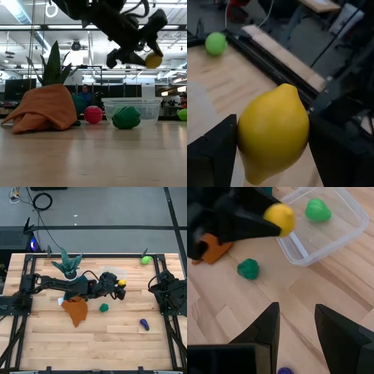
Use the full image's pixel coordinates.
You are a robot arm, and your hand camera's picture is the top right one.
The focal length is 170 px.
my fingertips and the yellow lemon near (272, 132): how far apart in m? Around 0.03 metres
